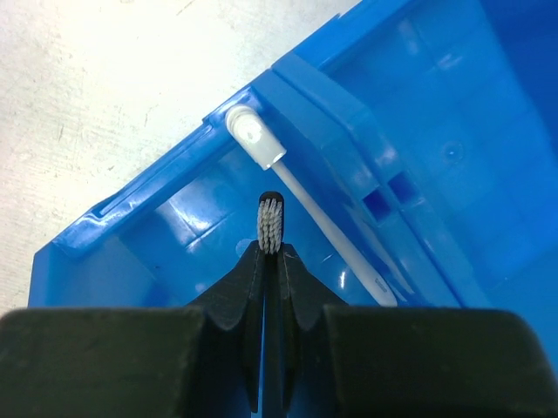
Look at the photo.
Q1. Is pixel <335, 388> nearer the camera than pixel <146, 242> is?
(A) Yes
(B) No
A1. (A) Yes

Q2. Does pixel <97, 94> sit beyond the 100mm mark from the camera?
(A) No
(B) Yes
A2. (B) Yes

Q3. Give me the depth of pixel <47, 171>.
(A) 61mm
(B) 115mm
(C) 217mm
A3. (C) 217mm

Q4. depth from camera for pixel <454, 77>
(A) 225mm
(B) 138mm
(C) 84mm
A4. (A) 225mm

